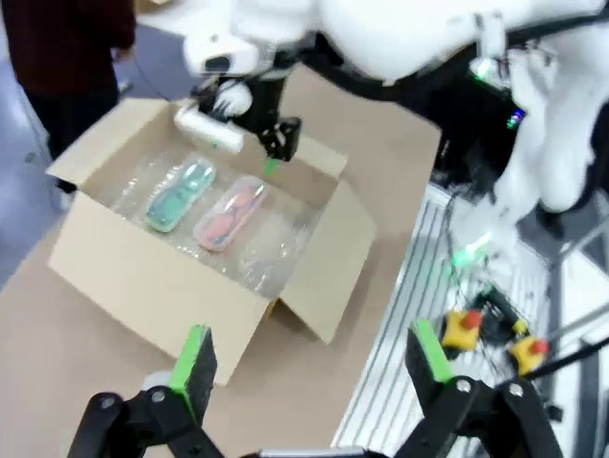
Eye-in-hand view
Q1. The point at (390, 331) or the pale pink case located at (231, 213), farther from camera?
A1. The point at (390, 331) is further.

Q2. So how far away from us is the mint green case located at (179, 195) in this picture? [millimetres]
A2. Somewhere near 585 mm.

Q3. What distance is the point at (321, 245) from the camera at? [millimetres]
A3. Around 513 mm.

